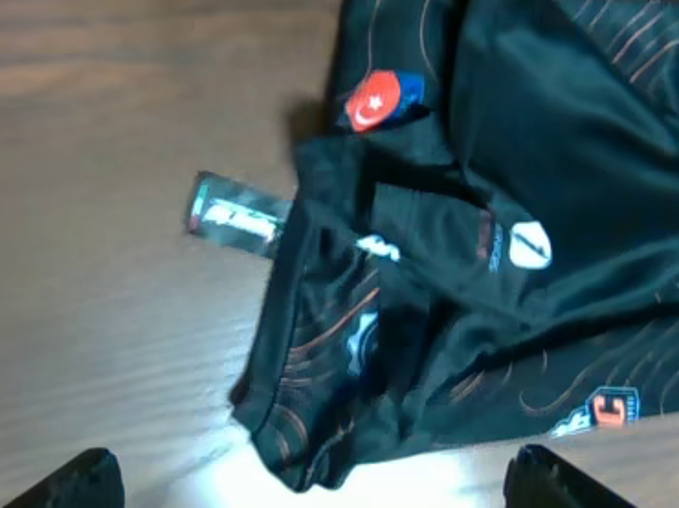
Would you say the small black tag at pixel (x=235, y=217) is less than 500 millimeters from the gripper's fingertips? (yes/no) Yes.
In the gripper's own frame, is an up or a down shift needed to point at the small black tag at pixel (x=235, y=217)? Down.
